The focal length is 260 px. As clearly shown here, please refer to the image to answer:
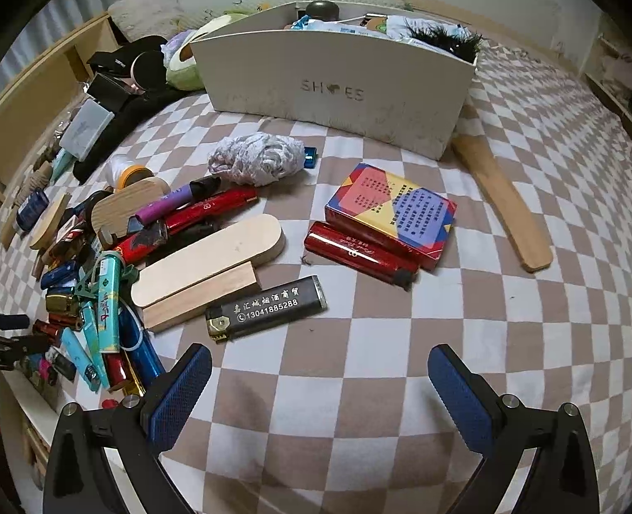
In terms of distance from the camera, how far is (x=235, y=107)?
27.8 cm

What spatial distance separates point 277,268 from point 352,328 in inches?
2.60

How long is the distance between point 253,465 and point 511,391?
0.177m

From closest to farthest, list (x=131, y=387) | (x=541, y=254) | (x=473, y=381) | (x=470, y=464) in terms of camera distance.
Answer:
1. (x=473, y=381)
2. (x=470, y=464)
3. (x=131, y=387)
4. (x=541, y=254)

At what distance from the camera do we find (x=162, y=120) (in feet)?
1.041

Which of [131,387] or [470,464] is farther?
[131,387]

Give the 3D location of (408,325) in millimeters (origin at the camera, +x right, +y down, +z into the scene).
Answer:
(59, 43, 151)

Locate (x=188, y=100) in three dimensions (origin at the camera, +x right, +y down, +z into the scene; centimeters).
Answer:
(-21.2, -26.3, 33.2)

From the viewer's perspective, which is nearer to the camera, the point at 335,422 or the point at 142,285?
the point at 335,422

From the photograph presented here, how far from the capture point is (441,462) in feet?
0.346

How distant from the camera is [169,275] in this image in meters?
0.169

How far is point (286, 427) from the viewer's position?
0.127 metres

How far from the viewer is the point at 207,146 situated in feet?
0.839

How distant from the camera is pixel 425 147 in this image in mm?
222

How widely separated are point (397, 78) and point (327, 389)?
24.2 centimetres

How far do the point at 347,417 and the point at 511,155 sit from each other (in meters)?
0.316

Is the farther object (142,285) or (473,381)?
(142,285)

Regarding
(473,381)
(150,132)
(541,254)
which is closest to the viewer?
(473,381)

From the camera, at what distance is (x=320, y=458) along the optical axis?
0.381 ft

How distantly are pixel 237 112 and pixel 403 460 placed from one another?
387mm

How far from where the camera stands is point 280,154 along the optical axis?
0.181 m

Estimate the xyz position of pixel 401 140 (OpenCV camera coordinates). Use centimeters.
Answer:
(8.4, -11.8, 22.9)

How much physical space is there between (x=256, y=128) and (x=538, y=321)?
331mm
